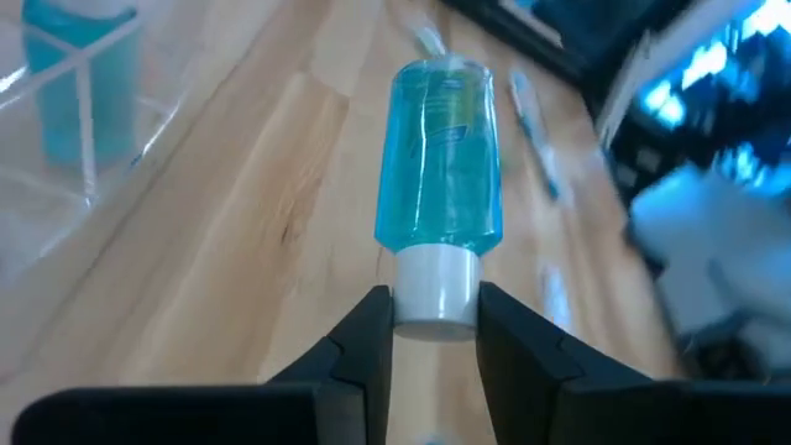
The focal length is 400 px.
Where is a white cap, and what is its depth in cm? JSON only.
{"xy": [438, 282], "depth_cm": 9.6}
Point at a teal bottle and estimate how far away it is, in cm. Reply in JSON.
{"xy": [440, 198], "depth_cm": 10.7}
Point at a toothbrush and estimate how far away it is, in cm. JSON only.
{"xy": [523, 93], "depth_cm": 46.3}
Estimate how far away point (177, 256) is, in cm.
17.6
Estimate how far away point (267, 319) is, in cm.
18.1
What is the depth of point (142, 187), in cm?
18.5
